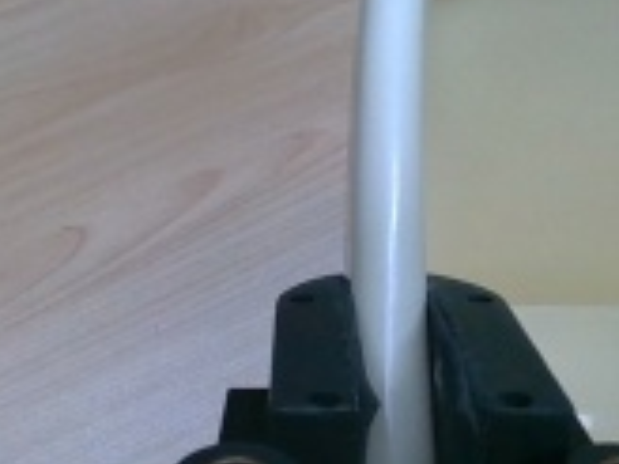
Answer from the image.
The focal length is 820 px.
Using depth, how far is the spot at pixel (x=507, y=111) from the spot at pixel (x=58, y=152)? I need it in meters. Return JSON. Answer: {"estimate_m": 0.174}
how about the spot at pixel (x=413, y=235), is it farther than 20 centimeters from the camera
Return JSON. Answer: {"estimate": false}
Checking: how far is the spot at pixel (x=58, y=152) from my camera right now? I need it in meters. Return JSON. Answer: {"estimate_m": 0.296}
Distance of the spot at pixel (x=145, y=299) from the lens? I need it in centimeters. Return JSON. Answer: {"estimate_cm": 26.4}
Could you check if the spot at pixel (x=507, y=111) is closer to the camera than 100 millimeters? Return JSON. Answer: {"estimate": false}
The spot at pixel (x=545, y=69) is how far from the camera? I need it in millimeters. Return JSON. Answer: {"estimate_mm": 176}
